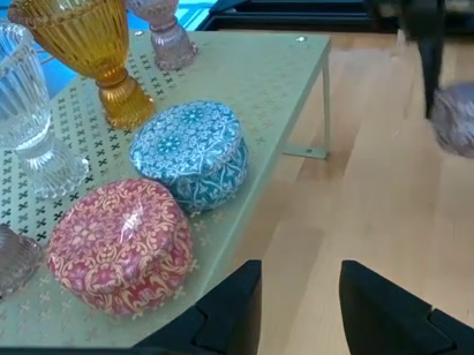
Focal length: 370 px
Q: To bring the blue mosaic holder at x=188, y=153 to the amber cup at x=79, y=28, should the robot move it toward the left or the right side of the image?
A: Left.
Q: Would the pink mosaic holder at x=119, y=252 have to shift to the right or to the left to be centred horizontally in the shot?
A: Right.
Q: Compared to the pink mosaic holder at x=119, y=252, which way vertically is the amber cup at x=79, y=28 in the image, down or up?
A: Up.
